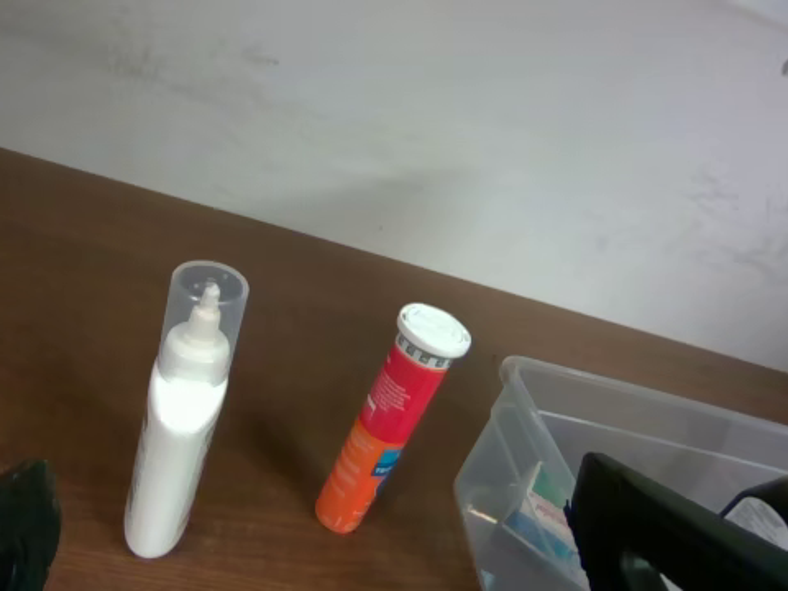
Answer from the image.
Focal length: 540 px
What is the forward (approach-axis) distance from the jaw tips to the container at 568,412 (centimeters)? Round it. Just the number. 19
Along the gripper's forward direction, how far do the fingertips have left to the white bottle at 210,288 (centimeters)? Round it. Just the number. 11
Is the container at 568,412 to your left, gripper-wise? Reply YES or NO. NO
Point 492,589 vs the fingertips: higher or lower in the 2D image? lower
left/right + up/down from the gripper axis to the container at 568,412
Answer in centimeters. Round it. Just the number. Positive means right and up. (15, -14)
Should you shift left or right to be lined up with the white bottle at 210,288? left
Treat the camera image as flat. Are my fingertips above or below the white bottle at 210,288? below
